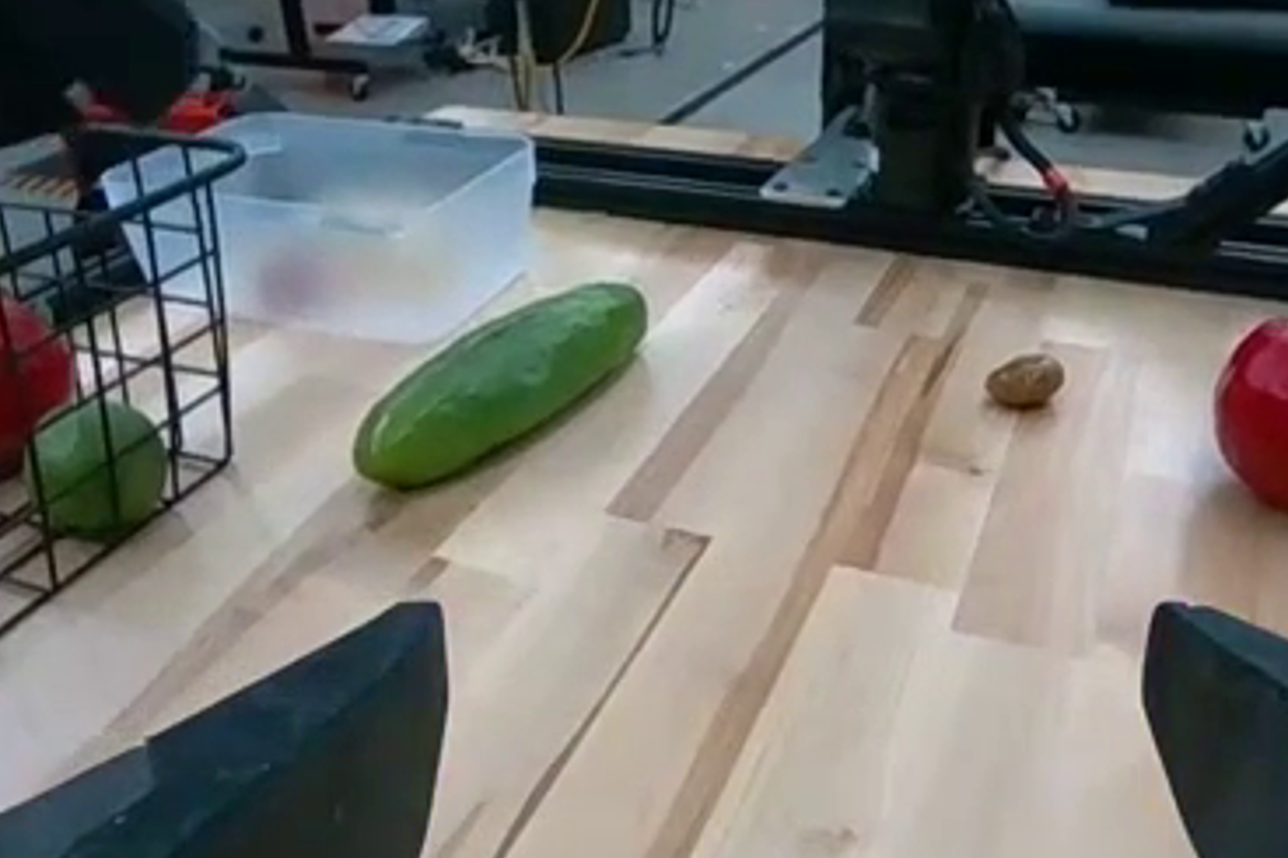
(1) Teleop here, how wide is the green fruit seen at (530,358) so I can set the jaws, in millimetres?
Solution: 44 millimetres
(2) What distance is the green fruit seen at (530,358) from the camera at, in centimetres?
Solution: 44.9 centimetres
